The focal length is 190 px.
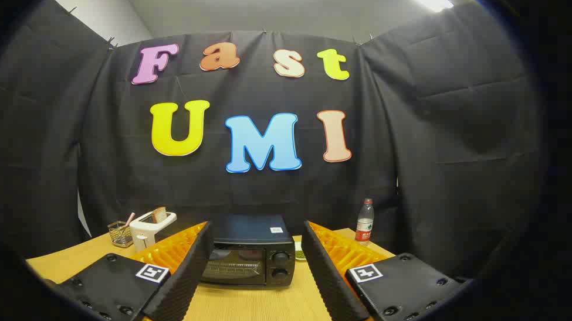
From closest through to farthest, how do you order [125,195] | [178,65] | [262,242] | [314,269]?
[314,269] → [262,242] → [125,195] → [178,65]

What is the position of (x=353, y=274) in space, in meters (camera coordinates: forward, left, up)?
(0.069, -0.033, -0.060)

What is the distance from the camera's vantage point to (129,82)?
2.461 feet

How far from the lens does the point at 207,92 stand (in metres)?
0.864

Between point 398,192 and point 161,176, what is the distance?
3.916 ft

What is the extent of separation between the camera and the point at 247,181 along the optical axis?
852 millimetres

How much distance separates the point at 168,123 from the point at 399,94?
4.033 ft

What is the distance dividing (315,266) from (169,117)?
0.968 meters

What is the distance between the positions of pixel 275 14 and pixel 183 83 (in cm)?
123.4

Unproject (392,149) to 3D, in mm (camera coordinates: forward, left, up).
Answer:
(937, -583, 59)

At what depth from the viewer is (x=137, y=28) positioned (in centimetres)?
102.2

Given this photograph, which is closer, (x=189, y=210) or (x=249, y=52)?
(x=189, y=210)

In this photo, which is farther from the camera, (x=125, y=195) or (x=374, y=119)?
(x=374, y=119)

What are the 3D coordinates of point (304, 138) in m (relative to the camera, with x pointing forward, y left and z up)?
(0.935, -0.091, 0.122)

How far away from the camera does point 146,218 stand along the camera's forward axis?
19.93 inches

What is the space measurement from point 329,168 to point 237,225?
1.951 ft

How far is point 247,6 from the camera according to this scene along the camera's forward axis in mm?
1201

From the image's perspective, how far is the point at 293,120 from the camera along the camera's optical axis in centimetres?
93.4

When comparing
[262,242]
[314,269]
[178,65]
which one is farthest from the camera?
[178,65]

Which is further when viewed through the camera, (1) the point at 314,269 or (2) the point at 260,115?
(2) the point at 260,115

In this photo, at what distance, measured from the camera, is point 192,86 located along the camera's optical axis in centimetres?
85.1

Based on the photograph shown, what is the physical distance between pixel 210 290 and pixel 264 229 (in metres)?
0.253

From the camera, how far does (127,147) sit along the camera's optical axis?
0.724 m
